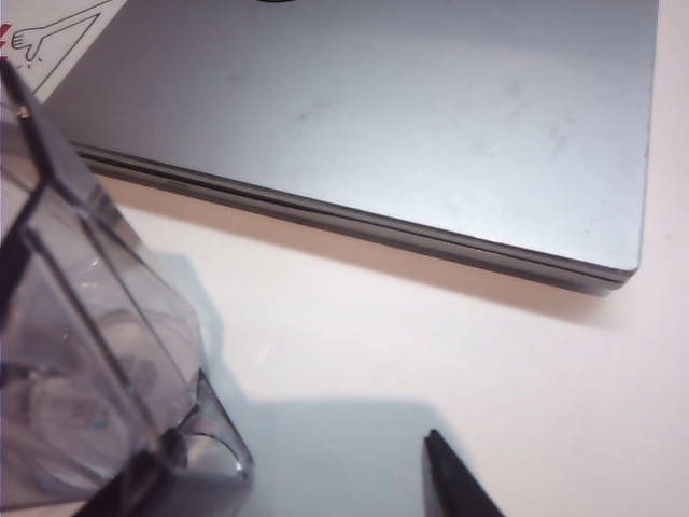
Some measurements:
Tell me whether the hand should shift up or down, as the wrist camera sees it, to point at the laptop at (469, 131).
To be aimed dead at the laptop, I should move in my camera view up.
In this wrist-cam shot, is the laptop right of the fingers?
Yes
